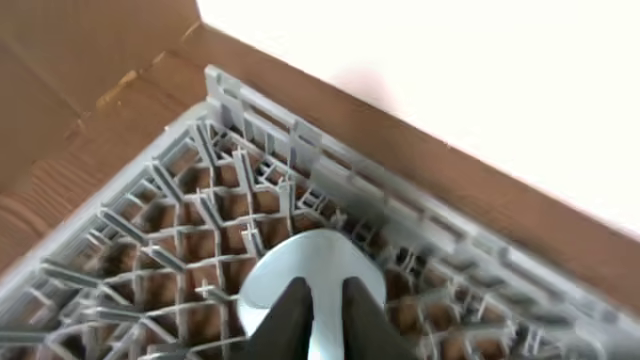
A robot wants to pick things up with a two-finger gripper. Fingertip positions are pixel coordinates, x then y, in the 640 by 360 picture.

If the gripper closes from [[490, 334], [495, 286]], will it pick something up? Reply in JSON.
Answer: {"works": false, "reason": "blocked"}

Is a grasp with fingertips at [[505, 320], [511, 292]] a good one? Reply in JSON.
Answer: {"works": false, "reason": "misses"}

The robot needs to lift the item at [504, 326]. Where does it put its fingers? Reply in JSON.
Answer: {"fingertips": [[488, 344], [491, 310]]}

